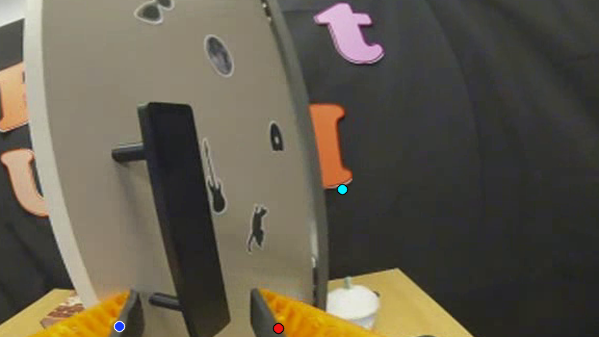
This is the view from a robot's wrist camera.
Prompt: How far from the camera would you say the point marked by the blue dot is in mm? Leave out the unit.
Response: 98

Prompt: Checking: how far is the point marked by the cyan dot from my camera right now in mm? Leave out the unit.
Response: 1101

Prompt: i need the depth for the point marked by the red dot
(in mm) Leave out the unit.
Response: 110

